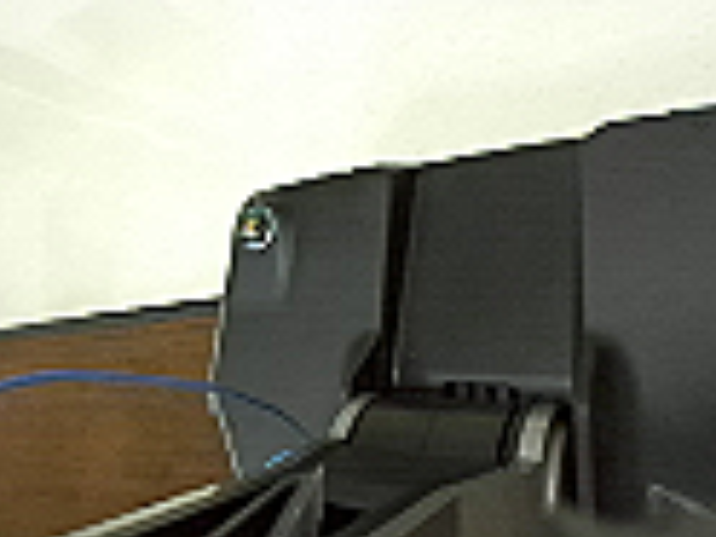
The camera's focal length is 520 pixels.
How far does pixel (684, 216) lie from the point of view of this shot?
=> 15.1 inches
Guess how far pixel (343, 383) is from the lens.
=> 20.5 inches
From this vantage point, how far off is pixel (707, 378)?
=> 14.0 inches
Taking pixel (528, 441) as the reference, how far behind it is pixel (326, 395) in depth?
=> 7.8 inches
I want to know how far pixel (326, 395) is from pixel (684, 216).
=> 14.3 inches
